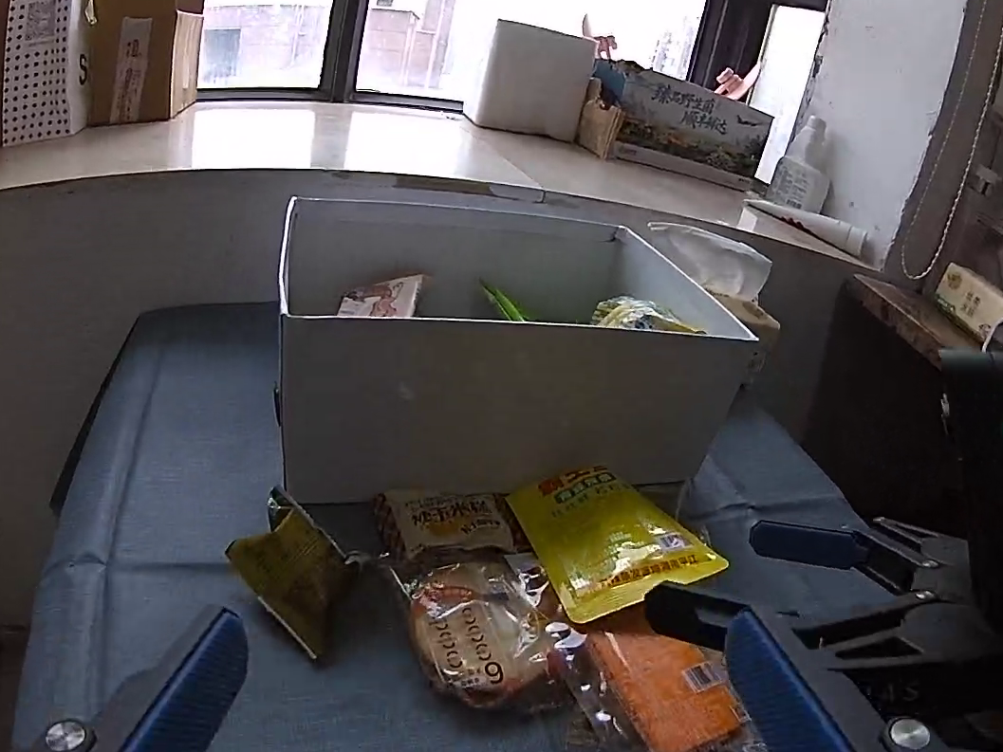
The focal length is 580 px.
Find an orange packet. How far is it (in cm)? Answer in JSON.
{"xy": [663, 687], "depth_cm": 23.6}
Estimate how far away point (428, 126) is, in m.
0.727
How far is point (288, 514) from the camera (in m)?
0.267
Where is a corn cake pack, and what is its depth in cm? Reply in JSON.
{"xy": [445, 525], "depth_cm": 31.0}
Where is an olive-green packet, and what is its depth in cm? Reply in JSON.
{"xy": [298, 573], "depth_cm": 25.5}
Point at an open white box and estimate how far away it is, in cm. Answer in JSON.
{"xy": [502, 402], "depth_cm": 31.6}
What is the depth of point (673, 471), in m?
0.402
